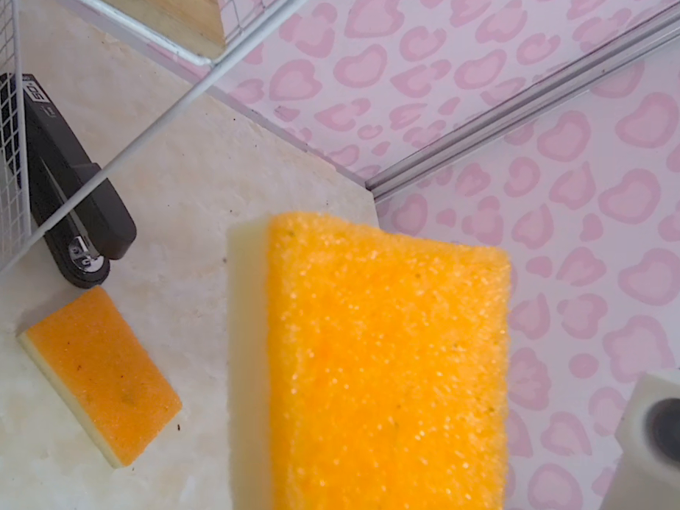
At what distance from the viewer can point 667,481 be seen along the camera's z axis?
16.5 cm

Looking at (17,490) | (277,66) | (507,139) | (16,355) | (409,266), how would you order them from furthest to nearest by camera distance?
1. (507,139)
2. (277,66)
3. (16,355)
4. (17,490)
5. (409,266)

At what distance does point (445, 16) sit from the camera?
64.5cm

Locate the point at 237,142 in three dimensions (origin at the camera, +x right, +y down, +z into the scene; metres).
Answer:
(-0.130, -0.127, 0.627)

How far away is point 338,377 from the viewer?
0.090 meters

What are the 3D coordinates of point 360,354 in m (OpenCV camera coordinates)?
(0.004, 0.018, 0.094)

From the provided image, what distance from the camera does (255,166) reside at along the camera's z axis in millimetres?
641

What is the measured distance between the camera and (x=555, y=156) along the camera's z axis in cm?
78.8

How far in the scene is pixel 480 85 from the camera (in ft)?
2.520

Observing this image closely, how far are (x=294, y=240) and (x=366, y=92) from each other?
2.219 ft

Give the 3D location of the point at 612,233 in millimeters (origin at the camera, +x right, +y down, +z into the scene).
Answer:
(380, -23, 724)

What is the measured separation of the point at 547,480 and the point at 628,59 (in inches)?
22.08

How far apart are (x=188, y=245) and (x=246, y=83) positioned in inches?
10.35

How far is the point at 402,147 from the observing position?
865 mm

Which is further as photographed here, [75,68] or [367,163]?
[367,163]

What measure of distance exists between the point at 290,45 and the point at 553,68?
393 millimetres

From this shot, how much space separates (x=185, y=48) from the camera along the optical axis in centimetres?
19.5

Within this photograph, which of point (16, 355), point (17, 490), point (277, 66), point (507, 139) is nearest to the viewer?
point (17, 490)

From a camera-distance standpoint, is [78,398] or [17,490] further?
[78,398]

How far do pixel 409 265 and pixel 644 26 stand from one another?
2.557 ft

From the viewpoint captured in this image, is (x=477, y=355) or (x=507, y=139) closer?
(x=477, y=355)

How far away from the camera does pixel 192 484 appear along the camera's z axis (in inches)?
15.76

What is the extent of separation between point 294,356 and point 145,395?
1.105 ft
